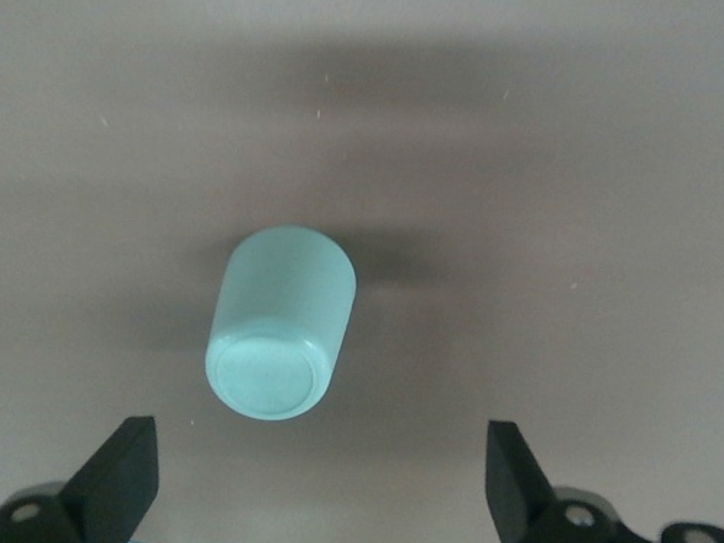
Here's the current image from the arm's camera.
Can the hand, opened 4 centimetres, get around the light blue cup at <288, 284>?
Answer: no
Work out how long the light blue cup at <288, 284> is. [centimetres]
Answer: 10.2 centimetres
